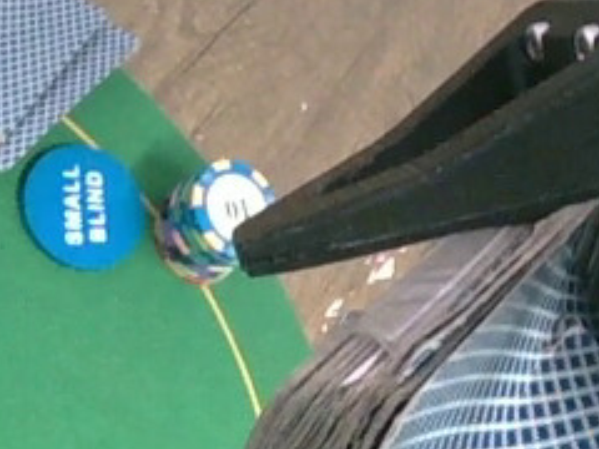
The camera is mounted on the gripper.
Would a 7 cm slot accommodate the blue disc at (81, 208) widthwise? Yes.
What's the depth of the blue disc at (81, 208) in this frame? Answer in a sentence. It's 36.8 cm away.
